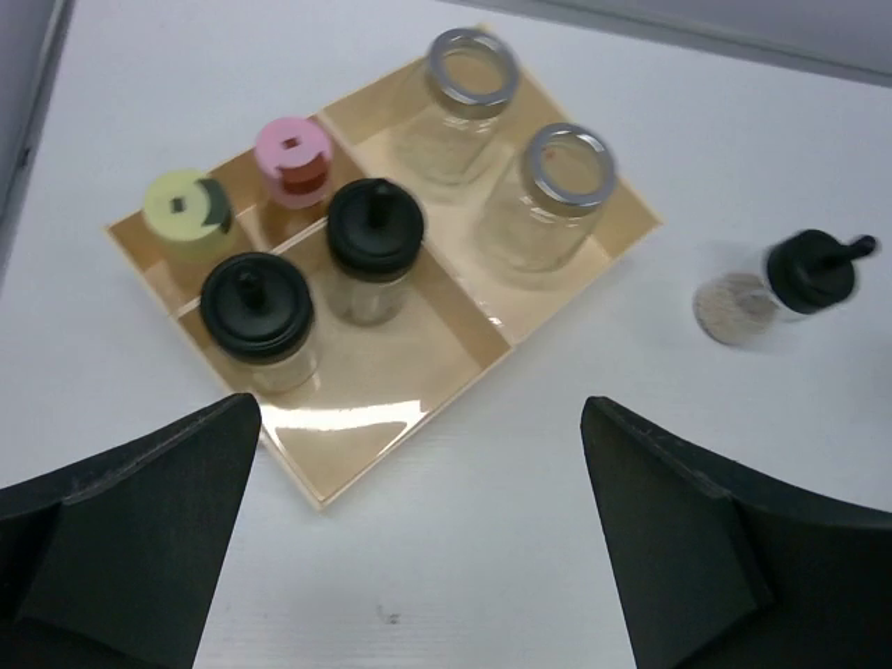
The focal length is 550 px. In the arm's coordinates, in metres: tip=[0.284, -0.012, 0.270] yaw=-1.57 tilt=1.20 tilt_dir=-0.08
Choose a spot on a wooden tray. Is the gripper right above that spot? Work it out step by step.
Wooden tray: at (356, 406)
Where the gripper would land: (355, 475)
Error right in the image ≈ -0.002 m
Error up in the image ≈ 0.050 m
Image right, in the arm's axes = (cos(yaw), sin(yaw)) = (cos(-1.57), sin(-1.57)) = (0.001, -1.000)
Image up, in the arm's axes = (-sin(yaw), cos(yaw)) = (1.000, 0.001)
Move = error right × image right + error up × image up = -0.002 × (0.001, -1.000) + 0.050 × (1.000, 0.001) = (0.050, 0.002) m
Target = tip + move = (0.284, -0.012) + (0.050, 0.002) = (0.334, -0.010) m
Length of the move = √(0.050² + 0.002²) = 0.050 m
Lined up (within 0.02 m)? 0.050 ≥ 0.02, so no
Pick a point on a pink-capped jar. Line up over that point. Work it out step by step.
Pink-capped jar: at (294, 156)
Where the gripper would land: (355, 475)
Error right in the image ≈ -0.055 m
Error up in the image ≈ 0.180 m
Image right, in the arm's axes = (cos(yaw), sin(yaw)) = (cos(-1.57), sin(-1.57)) = (0.001, -1.000)
Image up, in the arm's axes = (-sin(yaw), cos(yaw)) = (1.000, 0.001)
Move = error right × image right + error up × image up = -0.055 × (0.001, -1.000) + 0.180 × (1.000, 0.001) = (0.180, 0.055) m
Target = tip + move = (0.284, -0.012) + (0.180, 0.055) = (0.464, 0.043) m
Length of the move = √(0.180² + 0.055²) = 0.188 m
Lined up before the move (within 0.02 m)? 0.188 ≥ 0.02, so no
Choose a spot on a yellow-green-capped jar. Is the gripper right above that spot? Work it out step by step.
Yellow-green-capped jar: at (187, 208)
Where the gripper would land: (355, 475)
Error right in the image ≈ -0.111 m
Error up in the image ≈ 0.138 m
Image right, in the arm's axes = (cos(yaw), sin(yaw)) = (cos(-1.57), sin(-1.57)) = (0.001, -1.000)
Image up, in the arm's axes = (-sin(yaw), cos(yaw)) = (1.000, 0.001)
Move = error right × image right + error up × image up = -0.111 × (0.001, -1.000) + 0.138 × (1.000, 0.001) = (0.138, 0.111) m
Target = tip + move = (0.284, -0.012) + (0.138, 0.111) = (0.422, 0.099) m
Length of the move = √(0.138² + 0.111²) = 0.177 m
Lined up (within 0.02 m)? 0.177 ≥ 0.02, so no
